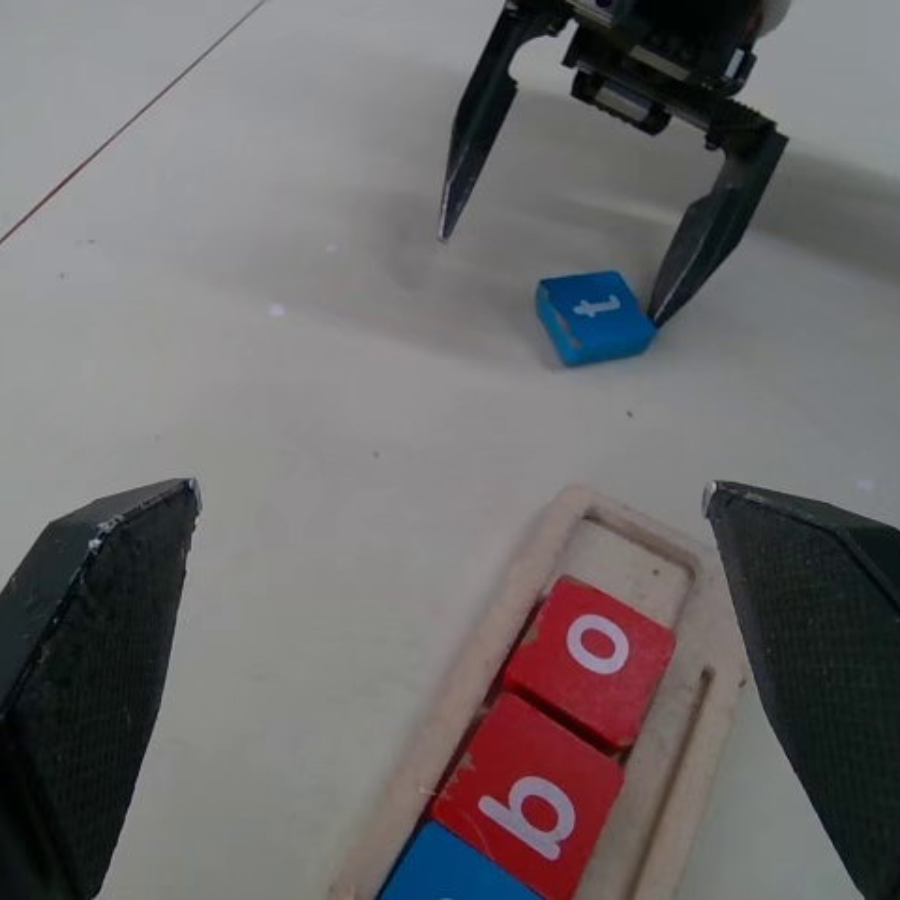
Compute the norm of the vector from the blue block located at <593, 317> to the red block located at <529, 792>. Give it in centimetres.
14 centimetres.
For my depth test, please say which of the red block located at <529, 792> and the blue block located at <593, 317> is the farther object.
The blue block.
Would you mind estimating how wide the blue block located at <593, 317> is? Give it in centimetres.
3 centimetres.
